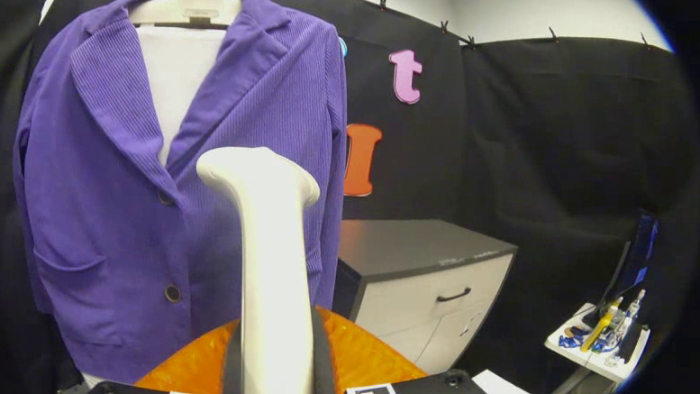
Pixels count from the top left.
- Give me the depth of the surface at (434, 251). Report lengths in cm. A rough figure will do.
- About 61 cm.
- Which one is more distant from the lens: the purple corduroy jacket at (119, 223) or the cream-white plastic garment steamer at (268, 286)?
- The purple corduroy jacket.
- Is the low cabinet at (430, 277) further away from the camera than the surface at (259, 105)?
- Yes.
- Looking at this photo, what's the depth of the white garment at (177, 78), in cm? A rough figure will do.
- About 27 cm.
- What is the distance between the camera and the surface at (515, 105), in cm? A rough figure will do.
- About 125 cm.
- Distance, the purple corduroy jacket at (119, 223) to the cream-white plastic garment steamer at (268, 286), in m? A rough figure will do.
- About 0.25 m.
